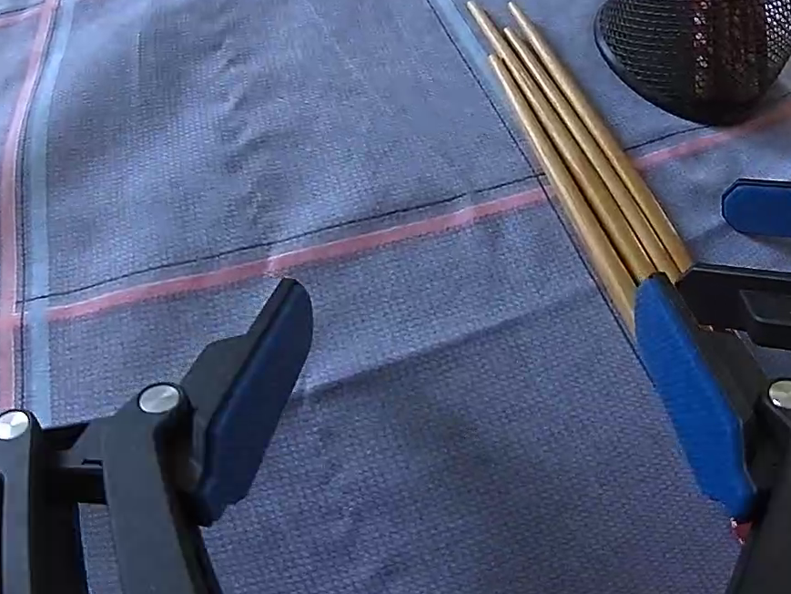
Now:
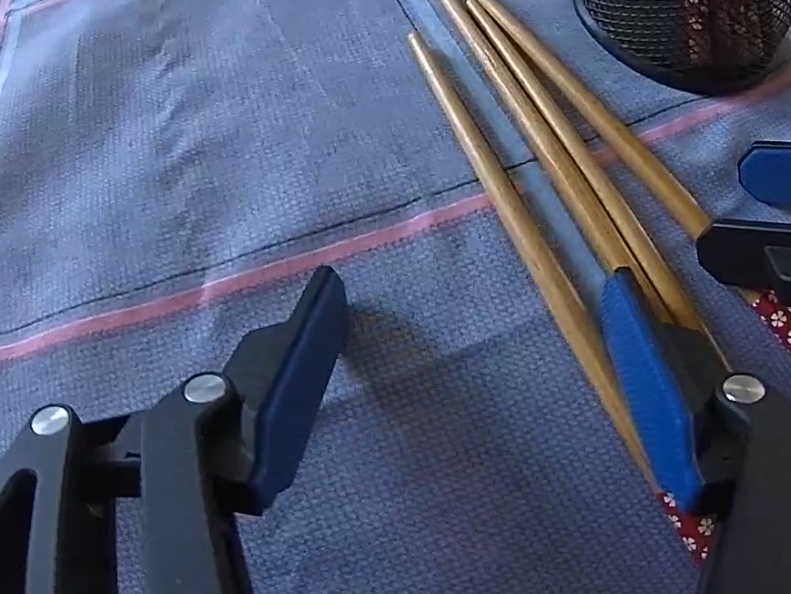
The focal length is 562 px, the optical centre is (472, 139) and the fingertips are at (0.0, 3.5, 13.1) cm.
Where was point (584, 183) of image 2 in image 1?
[606, 193]
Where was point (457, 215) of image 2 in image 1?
[497, 211]
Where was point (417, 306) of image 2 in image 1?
[462, 284]
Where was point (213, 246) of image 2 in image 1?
[279, 224]
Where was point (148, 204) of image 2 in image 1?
[215, 184]
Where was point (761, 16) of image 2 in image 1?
[758, 59]
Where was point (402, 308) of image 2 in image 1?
[450, 285]
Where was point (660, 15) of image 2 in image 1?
[672, 52]
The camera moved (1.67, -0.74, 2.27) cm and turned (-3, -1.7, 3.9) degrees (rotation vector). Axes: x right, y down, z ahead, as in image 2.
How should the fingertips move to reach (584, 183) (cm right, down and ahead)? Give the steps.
In image 1: (606, 193)
Lens distortion: small
Without the rotation = (606, 193) rotated by (3, 1.7, -3.9) degrees = (626, 154)
Parallax in x = 626 − 584 = 42 px
Pixels from centre = 626 − 472 = 154 px
Depth = (focal length × move right − pixels from centre × move ahead) ÷ parallax = (562 × 1.67 − 154 × 2.27) ÷ 42 = (938.54 − 349.58) ÷ 42 = 588.96 ÷ 42 = 14.0 cm
Right of the camera = (x − centre x) × depth ÷ focal length = (584 − 472) × 14.0 ÷ 562 = 2.8 cm
Down from the camera = (y − centre y) × depth ÷ focal length = (183 − 139) × 14.0 ÷ 562 = 1.1 cm
Offset = (right, down, depth) − fingertips = (2.8, 1.1, 14.0) − (0.0, 3.5, 13.1) = (2.8, -2.4, 0.9) cm
Between the fingers? no
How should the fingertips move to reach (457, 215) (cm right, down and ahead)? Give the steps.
In image 1: (497, 211)
Lens distortion: small
Without the rotation = (497, 211) rotated by (3, 1.7, -3.9) degrees = (517, 179)
Parallax in x = 517 − 457 = 60 px
Pixels from centre = 517 − 472 = 45 px
Depth = (focal length × move right − pixels from centre × move ahead) ÷ parallax = (562 × 1.67 − 45 × 2.27) ÷ 60 = (938.54 − 102.15) ÷ 60 = 836.39 ÷ 60 = 13.9 cm
Right of the camera = (x − centre x) × depth ÷ focal length = (457 − 472) × 13.9 ÷ 562 = -0.4 cm
Down from the camera = (y − centre y) × depth ÷ focal length = (215 − 139) × 13.9 ÷ 562 = 1.9 cm
Offset = (right, down, depth) − fingertips = (-0.4, 1.9, 13.9) − (0.0, 3.5, 13.1) = (-0.4, -1.6, 0.8) cm
Between the fingers? maybe
